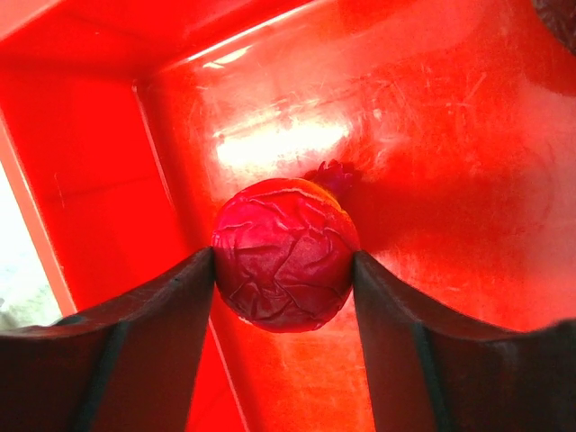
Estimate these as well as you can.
- nearest pick (the surface at (519, 257), the surface at (192, 230)): the surface at (519, 257)
- the surface at (158, 118) distance from viewpoint: 203 mm
- nearer to lens (the surface at (351, 235) / the surface at (161, 41)): the surface at (351, 235)
- the surface at (265, 40) camera depth: 170 mm
- range to the surface at (342, 93): 165 mm
